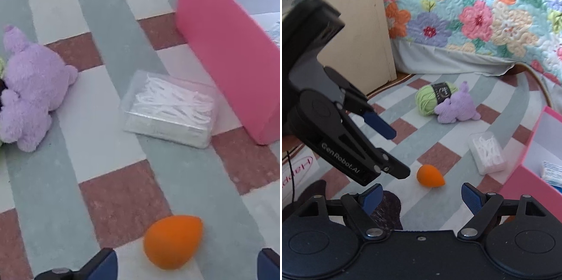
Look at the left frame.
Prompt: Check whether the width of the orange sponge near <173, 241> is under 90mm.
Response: yes

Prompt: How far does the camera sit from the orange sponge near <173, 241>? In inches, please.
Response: 9.7in

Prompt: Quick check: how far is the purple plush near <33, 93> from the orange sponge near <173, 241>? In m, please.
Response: 0.181m

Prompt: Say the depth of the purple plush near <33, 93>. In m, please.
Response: 0.275m

